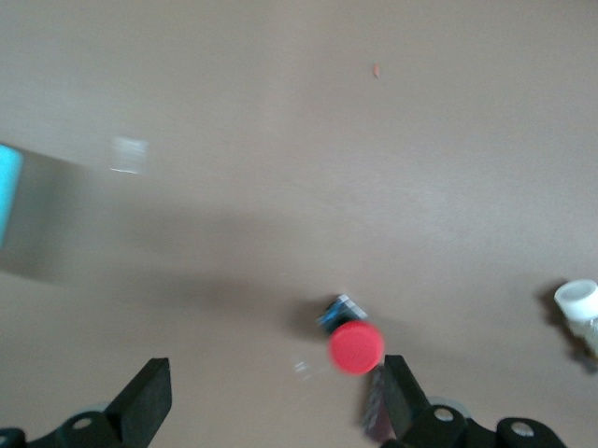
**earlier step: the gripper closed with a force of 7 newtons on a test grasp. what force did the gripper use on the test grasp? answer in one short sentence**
it used a force of 7 newtons.

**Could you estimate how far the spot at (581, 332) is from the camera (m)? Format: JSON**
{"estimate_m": 0.319}

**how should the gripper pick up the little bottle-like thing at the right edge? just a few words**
gently, around its sides

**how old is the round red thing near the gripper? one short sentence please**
i can't tell how old it is from a photo.

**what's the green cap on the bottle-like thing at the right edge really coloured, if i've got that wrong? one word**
white

